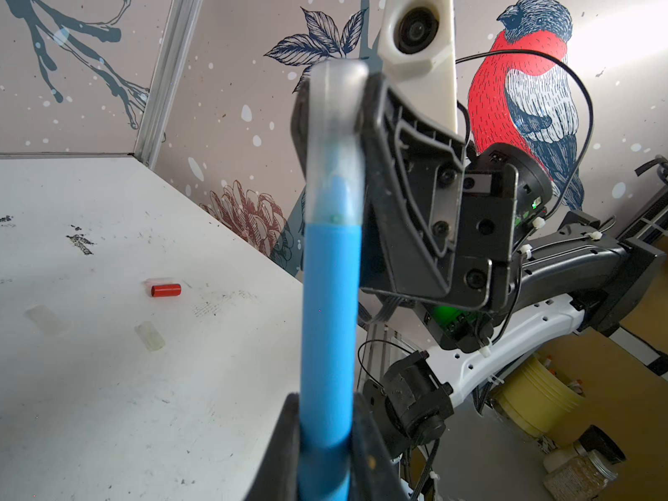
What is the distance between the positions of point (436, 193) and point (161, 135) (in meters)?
0.82

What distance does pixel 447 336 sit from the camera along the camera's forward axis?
23.4 centimetres

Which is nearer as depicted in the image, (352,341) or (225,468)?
(352,341)

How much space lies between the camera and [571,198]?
548 millimetres

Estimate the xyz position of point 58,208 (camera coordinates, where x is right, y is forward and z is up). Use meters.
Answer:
(-0.445, 0.435, 0.063)

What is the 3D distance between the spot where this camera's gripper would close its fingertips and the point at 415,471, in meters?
0.45

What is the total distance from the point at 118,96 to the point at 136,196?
0.23 m

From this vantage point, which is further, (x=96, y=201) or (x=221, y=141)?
(x=221, y=141)

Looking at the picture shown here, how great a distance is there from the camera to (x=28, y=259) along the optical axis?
1.142ft

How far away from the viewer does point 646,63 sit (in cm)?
47.0

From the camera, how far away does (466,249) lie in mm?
123

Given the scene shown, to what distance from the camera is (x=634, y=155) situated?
1.672 ft

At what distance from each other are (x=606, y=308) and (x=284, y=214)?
1.934 ft

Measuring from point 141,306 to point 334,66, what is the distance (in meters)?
0.44

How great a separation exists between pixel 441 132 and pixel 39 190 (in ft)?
2.05

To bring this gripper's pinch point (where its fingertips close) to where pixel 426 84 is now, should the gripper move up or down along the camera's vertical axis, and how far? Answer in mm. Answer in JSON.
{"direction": "up", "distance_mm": 129}

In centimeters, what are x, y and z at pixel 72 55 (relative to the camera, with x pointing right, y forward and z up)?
(-48.5, 49.4, 33.8)

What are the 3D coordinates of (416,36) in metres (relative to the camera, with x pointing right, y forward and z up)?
(0.041, 0.142, 0.101)

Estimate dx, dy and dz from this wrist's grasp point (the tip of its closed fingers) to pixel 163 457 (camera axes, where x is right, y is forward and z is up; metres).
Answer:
(-0.168, 0.186, -0.146)

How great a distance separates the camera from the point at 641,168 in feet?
1.67

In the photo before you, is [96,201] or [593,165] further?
[593,165]

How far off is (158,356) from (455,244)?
0.38 m

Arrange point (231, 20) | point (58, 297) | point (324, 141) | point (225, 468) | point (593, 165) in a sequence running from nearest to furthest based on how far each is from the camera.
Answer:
point (324, 141), point (225, 468), point (58, 297), point (593, 165), point (231, 20)

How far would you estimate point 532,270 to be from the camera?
28.1cm

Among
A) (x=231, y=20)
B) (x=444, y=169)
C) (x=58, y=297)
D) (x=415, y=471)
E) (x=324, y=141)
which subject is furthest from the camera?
(x=231, y=20)

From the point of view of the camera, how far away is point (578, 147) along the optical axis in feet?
1.71

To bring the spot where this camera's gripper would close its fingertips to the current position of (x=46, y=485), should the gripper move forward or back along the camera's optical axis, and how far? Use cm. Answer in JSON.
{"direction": "forward", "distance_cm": 12.9}
